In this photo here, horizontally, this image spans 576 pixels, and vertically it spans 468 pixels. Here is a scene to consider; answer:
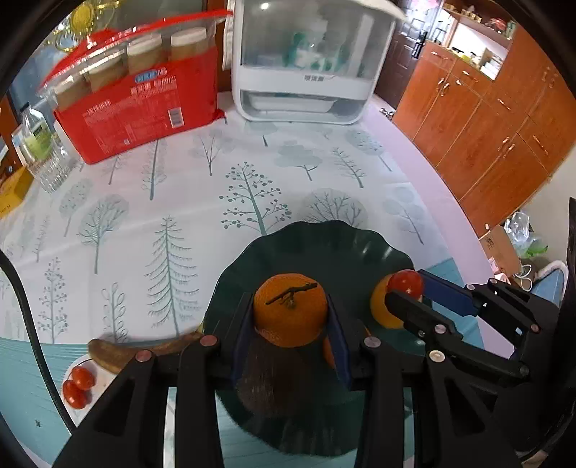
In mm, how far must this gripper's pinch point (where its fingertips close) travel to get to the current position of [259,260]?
88

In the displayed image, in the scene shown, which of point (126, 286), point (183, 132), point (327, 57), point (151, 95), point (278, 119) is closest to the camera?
point (126, 286)

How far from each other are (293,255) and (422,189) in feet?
0.925

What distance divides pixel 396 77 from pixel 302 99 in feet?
8.674

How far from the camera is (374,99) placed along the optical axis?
213.8 cm

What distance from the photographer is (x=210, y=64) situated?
0.806ft

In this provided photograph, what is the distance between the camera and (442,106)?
3.828 ft

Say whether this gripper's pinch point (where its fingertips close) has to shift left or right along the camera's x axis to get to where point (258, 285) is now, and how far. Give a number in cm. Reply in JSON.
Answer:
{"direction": "left", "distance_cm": 2.6}

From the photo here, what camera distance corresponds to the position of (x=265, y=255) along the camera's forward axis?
0.216m

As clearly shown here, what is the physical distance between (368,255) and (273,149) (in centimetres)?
21.6

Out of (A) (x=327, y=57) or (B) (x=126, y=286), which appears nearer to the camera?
(B) (x=126, y=286)

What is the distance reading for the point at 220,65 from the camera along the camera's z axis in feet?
1.108

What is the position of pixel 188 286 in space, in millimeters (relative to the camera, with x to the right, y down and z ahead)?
(-103, 45, 213)

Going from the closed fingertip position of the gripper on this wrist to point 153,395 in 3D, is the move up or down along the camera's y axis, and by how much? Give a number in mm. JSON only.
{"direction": "down", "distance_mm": 17}

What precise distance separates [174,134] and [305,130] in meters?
0.239

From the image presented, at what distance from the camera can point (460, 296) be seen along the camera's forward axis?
115mm

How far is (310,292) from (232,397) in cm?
12.6

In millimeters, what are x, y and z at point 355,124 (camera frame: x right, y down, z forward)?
(146, -253, 403)

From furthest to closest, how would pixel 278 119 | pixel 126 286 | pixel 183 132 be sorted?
pixel 278 119 > pixel 183 132 > pixel 126 286

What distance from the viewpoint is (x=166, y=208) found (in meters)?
0.254

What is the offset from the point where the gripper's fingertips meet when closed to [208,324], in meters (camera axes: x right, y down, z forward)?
(-0.066, 0.033, 0.041)

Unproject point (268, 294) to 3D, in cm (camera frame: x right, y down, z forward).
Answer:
(-0.9, 2.4, 10.4)

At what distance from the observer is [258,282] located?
0.208 m

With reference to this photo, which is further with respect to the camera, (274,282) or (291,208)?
(291,208)

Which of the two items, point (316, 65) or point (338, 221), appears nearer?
point (338, 221)

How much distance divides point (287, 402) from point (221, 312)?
0.095m

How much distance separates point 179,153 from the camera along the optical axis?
30.4 cm
